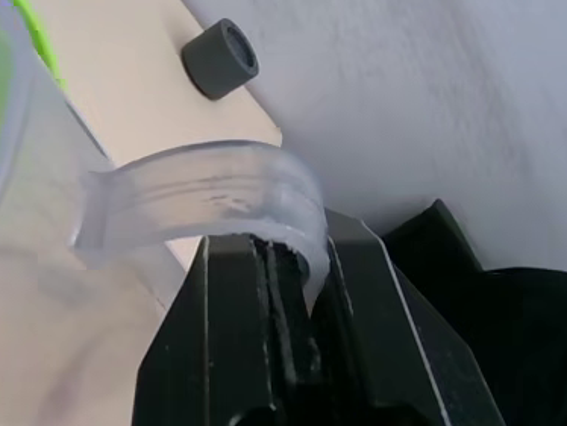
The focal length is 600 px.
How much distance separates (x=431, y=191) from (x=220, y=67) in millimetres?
366

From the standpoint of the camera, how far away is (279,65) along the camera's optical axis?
0.733 meters

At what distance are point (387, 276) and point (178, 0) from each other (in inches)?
26.46

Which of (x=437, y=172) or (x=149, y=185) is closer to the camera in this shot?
(x=149, y=185)

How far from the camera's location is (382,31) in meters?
0.705

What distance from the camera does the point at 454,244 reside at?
0.835 m

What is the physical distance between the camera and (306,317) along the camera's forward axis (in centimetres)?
6.7

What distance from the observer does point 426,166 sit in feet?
2.663

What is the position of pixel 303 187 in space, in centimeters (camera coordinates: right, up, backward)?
(0.2, 0.3, -7.7)

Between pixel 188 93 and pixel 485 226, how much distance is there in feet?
1.588

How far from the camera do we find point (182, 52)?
61.7 cm

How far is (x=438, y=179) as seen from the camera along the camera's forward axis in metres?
0.822

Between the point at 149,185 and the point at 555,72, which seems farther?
the point at 555,72

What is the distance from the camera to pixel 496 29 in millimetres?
697

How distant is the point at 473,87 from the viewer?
74.2 centimetres

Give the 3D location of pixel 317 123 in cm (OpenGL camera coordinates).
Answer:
(4.1, 11.4, -78.0)

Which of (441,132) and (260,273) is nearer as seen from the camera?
(260,273)

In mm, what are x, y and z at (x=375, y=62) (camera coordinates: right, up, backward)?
(106, 178, -728)

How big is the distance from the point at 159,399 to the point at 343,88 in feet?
2.355

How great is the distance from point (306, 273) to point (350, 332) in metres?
0.012
